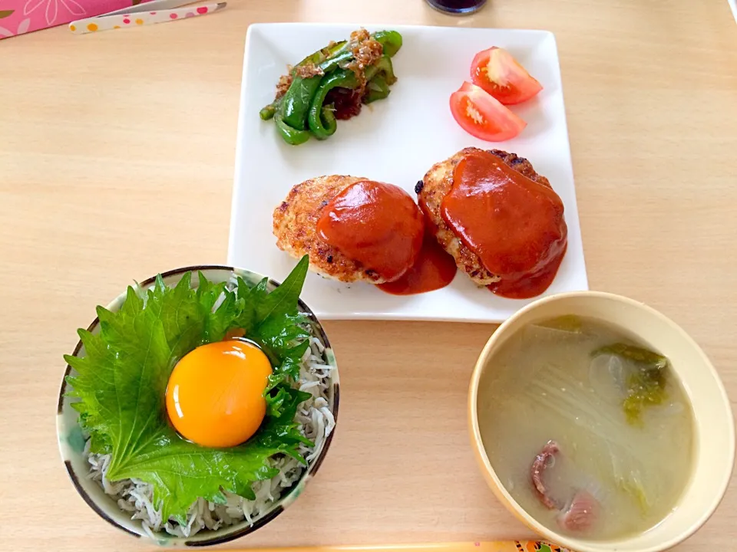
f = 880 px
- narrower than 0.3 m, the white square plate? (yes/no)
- Yes.
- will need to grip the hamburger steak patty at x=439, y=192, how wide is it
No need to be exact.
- 0.07 m.
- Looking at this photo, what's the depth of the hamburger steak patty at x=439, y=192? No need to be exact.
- 0.53 m.
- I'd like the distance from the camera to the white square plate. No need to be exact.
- 0.56 m.
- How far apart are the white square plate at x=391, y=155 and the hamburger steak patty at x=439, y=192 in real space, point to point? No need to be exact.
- 0.05 m.
